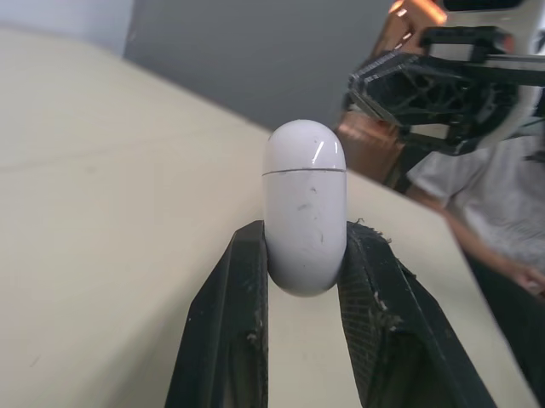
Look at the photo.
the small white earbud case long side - 4.2 cm
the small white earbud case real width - 1.9 cm
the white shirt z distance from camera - 93.3 cm
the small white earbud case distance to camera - 7.6 cm
